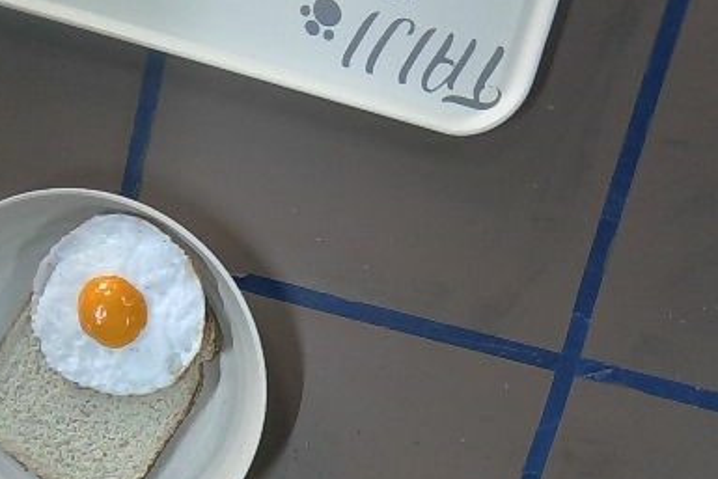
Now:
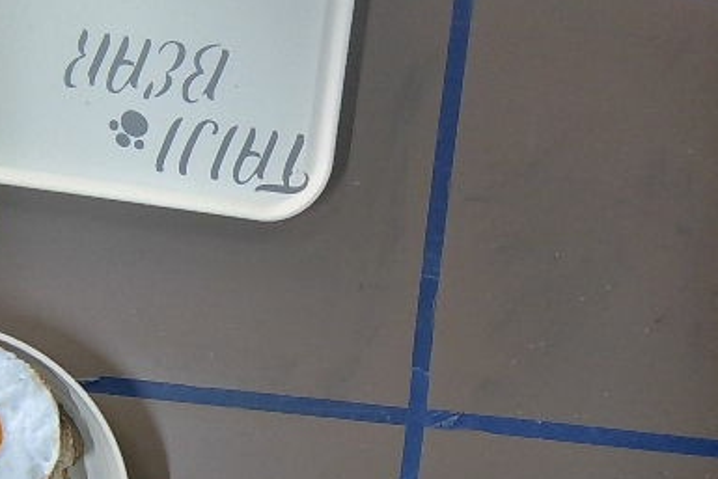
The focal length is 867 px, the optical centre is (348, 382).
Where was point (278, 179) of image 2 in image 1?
[469, 92]
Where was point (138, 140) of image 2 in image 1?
[328, 30]
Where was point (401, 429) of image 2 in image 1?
[550, 375]
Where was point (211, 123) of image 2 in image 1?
[408, 23]
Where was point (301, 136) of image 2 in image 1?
[500, 50]
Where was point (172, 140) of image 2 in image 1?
[364, 35]
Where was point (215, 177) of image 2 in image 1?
[402, 81]
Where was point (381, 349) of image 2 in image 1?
[545, 288]
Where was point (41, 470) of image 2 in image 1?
[180, 360]
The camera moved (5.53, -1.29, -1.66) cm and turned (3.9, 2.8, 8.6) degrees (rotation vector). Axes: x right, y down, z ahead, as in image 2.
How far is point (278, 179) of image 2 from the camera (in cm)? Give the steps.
Match in image 1: (469, 92)
Lens distortion: small
With the camera's turn undone = (469, 92) rotated by (-3.9, -2.8, -8.6) degrees = (385, 146)
Parallax in x = 385 - 278 = 107 px
Pixels from centre = 385 - 348 = 37 px
Depth = (focal length * move right - pixels from centre * move ahead) / parallax = (867 * 5.53 - 37 * (-1.66)) / 107 = (4794.51 - (-61.42)) / 107 = 4855.93 / 107 = 45.4 cm
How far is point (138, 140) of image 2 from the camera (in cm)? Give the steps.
Match in image 1: (328, 30)
Lens distortion: small
With the camera's turn undone = (328, 30) rotated by (-3.9, -2.8, -8.6) degrees = (240, 106)
Parallax in x = 240 - 138 = 102 px
Pixels from centre = 240 - 348 = -108 px
Depth = (focal length * move right - pixels from centre * move ahead) / parallax = (867 * 5.53 - (-108) * (-1.66)) / 102 = (4794.51 - 179.28) / 102 = 4615.23 / 102 = 45.2 cm
